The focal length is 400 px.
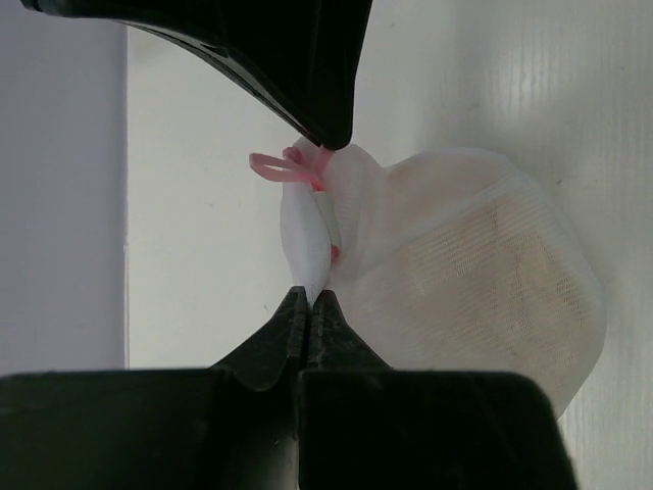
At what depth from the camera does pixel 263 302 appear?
421 millimetres

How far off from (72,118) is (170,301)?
29.2 cm

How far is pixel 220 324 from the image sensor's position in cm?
46.2

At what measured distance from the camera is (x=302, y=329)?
0.10m

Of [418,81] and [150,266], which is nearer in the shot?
[418,81]

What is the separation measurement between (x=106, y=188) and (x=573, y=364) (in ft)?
2.02

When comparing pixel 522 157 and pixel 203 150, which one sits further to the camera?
pixel 203 150

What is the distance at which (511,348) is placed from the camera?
20.5 centimetres

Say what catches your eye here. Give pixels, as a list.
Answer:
- mesh (480,265)

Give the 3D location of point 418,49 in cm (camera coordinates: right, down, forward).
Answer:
(7.2, -16.2, 31.9)

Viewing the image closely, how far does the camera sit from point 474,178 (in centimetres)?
21.4

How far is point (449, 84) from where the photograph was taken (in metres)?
0.30

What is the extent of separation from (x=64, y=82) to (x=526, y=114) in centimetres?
58.2

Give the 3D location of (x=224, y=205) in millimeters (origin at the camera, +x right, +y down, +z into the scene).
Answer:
(-120, -52, 457)

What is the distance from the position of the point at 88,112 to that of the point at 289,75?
55.3cm

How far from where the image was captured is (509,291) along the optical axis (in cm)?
20.3

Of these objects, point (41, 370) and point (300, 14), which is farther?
point (41, 370)

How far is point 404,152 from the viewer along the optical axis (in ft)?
1.07
